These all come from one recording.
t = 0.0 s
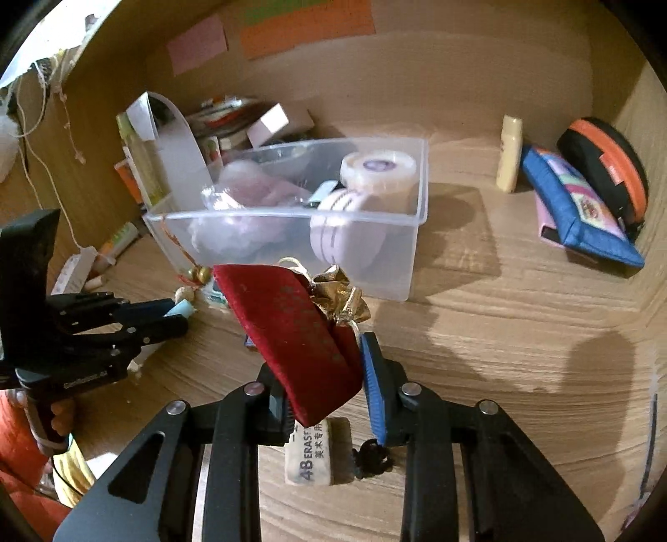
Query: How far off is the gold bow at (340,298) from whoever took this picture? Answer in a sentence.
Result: The photo places the gold bow at (340,298) at a depth of 11.6 cm.
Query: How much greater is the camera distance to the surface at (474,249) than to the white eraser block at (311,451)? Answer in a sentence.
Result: Depth-wise, the surface at (474,249) exceeds the white eraser block at (311,451) by 9.9 cm.
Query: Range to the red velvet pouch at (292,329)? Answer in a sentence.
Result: The red velvet pouch at (292,329) lies at roughly 9.4 cm from the camera.
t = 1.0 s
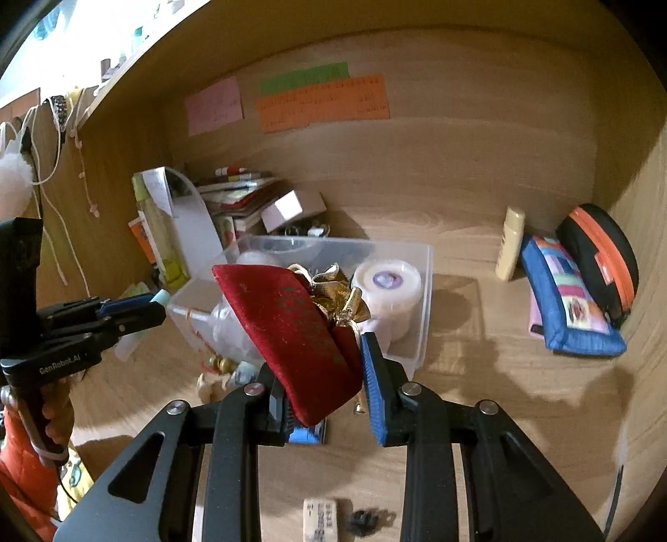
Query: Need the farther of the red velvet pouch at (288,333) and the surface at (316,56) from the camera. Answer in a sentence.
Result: Between the red velvet pouch at (288,333) and the surface at (316,56), the greater distance from the camera belongs to the surface at (316,56).
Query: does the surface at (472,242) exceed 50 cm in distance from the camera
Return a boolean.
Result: false
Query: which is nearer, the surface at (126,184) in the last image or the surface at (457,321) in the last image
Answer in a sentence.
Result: Depth-wise, of the surface at (126,184) in the last image and the surface at (457,321) in the last image, the nearer is the surface at (457,321) in the last image.
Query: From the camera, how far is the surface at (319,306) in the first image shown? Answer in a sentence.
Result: The z-distance from the camera to the surface at (319,306) in the first image shown is 11.0 cm.
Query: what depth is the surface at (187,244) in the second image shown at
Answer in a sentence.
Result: The estimated depth of the surface at (187,244) in the second image shown from the camera is 39.7 cm.
